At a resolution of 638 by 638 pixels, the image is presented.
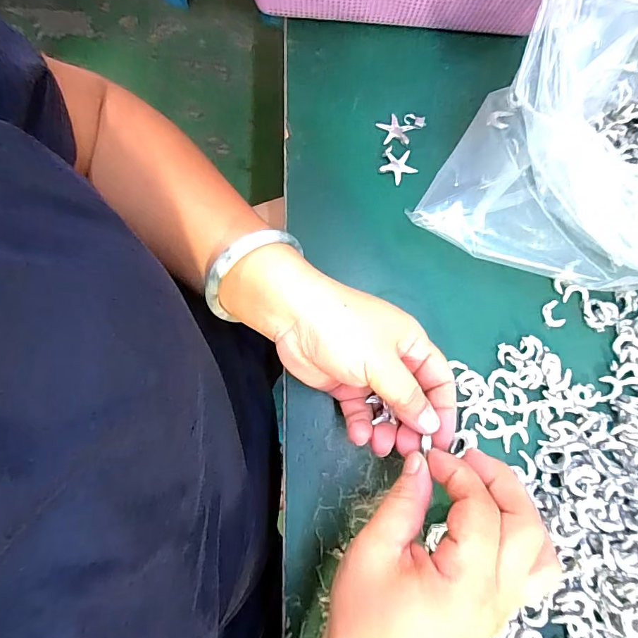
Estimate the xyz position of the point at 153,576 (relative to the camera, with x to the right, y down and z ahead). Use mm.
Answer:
(-64, 99, 166)

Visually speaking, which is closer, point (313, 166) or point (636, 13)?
point (636, 13)

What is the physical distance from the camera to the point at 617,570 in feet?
0.81

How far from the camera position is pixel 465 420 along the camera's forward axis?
28.3 centimetres

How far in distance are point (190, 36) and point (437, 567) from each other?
1401 millimetres

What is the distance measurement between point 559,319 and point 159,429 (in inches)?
10.88

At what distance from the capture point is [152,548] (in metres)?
0.17

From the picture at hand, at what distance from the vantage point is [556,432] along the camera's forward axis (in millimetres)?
281

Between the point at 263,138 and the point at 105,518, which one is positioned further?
the point at 263,138

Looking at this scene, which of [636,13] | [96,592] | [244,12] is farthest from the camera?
[244,12]

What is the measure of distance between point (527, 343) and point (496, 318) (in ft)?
0.09

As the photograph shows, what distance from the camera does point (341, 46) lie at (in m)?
0.33

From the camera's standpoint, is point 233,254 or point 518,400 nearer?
point 233,254

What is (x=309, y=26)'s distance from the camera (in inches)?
13.02

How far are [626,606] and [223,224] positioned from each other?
32.7cm

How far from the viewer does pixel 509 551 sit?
0.19 metres

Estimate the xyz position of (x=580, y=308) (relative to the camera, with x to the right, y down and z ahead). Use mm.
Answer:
(194, -9, 299)

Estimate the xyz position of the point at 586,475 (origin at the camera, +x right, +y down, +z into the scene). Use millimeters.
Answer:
(173, 100, 266)

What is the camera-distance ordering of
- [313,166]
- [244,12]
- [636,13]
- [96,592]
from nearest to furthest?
[96,592]
[636,13]
[313,166]
[244,12]

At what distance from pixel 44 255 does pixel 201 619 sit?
17.3 centimetres

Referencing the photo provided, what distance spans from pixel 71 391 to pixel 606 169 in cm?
34.2

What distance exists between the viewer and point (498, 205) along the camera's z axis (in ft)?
0.98

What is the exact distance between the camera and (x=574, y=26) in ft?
0.73
